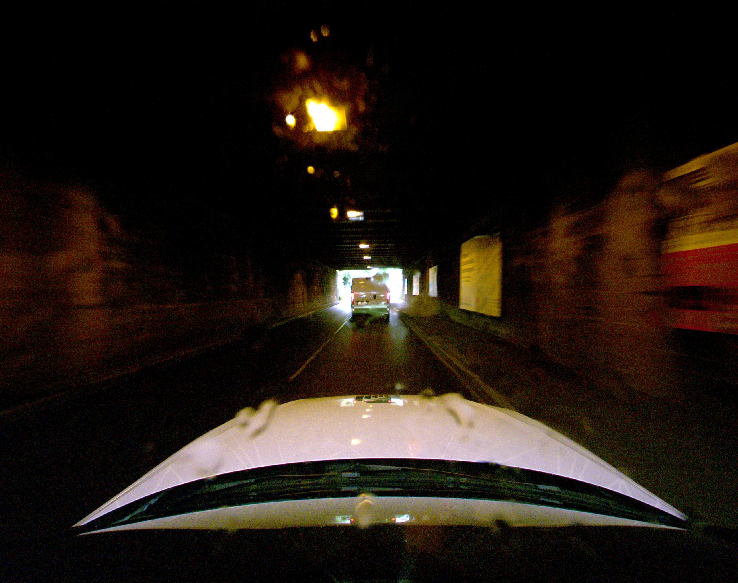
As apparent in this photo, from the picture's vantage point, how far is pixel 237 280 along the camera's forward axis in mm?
10423

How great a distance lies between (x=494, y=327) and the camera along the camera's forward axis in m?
7.87

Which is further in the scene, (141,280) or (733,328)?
(141,280)

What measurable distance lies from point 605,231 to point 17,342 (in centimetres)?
876

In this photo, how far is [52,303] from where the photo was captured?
4.48 m

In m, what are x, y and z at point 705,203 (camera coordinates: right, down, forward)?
(3.42, -0.88, 2.85)

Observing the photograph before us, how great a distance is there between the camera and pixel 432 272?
54.7 ft

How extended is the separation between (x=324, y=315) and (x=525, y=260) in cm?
1278

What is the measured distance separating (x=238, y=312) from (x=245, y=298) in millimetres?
696

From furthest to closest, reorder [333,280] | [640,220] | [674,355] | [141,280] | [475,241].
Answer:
[333,280] → [475,241] → [141,280] → [640,220] → [674,355]

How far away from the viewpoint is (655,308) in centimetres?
335

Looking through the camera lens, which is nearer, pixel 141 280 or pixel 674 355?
pixel 674 355

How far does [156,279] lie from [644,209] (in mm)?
9194

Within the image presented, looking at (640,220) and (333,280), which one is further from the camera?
(333,280)

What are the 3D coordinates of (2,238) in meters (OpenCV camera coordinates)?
(-5.28, -0.72, 3.92)

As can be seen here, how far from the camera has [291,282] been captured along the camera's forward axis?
17108mm

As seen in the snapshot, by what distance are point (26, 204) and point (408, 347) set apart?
7454 millimetres

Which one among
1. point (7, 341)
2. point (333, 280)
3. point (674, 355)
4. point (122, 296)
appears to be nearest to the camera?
point (674, 355)

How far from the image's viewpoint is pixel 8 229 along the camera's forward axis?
156 inches

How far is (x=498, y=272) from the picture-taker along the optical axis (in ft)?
24.8

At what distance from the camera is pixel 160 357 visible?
19.9 ft

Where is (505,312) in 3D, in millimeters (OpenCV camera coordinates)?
(3448, 582, 7230)

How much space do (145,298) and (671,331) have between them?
9.17 m
